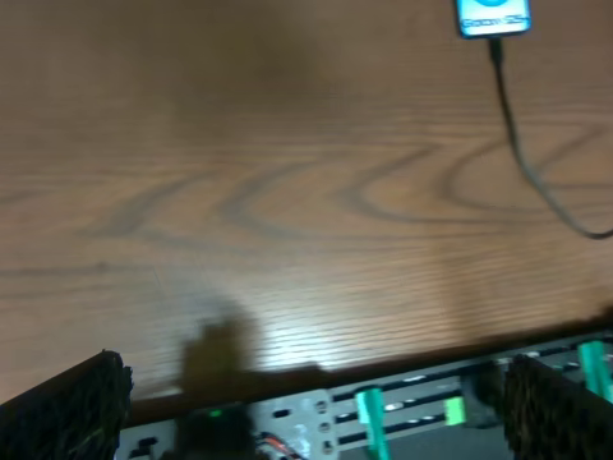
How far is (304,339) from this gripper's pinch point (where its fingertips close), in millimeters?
298

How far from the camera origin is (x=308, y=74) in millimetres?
381

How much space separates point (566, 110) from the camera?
416mm

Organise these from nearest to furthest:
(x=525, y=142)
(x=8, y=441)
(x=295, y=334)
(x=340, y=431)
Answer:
(x=8, y=441), (x=340, y=431), (x=295, y=334), (x=525, y=142)

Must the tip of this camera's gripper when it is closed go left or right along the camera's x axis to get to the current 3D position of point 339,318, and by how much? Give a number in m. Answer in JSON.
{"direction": "right", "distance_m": 0.029}

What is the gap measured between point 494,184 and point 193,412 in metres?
0.350

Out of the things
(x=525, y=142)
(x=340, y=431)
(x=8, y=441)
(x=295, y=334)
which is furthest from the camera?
(x=525, y=142)

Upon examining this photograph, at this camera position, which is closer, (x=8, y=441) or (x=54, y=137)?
(x=8, y=441)

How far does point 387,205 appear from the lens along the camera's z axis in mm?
394

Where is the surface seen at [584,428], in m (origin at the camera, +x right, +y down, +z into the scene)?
(0.046, 0.033, 0.066)

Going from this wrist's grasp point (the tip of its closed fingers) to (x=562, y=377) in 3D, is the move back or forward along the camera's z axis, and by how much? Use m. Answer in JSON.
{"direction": "back", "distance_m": 0.017}

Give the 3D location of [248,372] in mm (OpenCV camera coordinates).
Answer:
(-52, 130, 379)

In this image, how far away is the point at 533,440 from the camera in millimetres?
83

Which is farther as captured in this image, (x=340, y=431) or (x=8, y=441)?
(x=340, y=431)

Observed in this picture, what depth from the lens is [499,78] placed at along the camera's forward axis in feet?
1.333

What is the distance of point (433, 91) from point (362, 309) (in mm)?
222

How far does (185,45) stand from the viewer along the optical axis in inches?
14.38

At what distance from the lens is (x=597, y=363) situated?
39.5 centimetres

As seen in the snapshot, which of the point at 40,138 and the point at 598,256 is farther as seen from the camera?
the point at 598,256

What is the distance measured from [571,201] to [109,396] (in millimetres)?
462

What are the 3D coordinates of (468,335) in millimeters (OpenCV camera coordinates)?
(162, 105, 409)

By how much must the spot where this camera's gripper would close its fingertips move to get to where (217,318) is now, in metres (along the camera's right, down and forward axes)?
(-0.081, 0.045, 0.278)

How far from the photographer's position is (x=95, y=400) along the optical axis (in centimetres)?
8.4

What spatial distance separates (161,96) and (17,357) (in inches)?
9.87

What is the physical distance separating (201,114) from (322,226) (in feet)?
0.482

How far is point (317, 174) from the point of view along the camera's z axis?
0.383 m

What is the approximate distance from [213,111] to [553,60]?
0.345 meters
